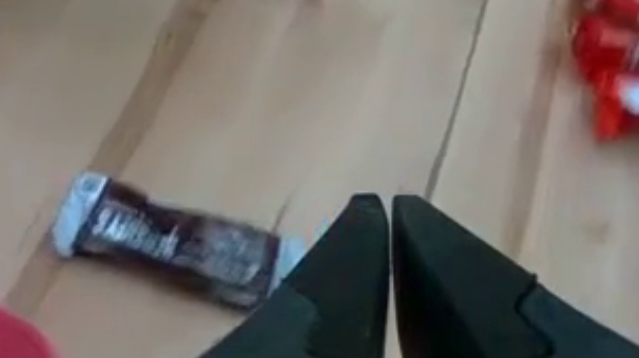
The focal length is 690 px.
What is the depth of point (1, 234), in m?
0.241
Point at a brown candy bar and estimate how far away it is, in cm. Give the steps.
Location: (216, 255)
Endpoints: (165, 278), (188, 210)
Apparent size = √((188 − 165)² + (278 − 210)²) = 72 px
True size ≈ 2.5 cm
Distance from the camera = focal length × true size / apparent size = 690 × 2.5 / 72 = 24.0 cm
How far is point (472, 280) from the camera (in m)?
0.075
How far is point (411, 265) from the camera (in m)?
0.086
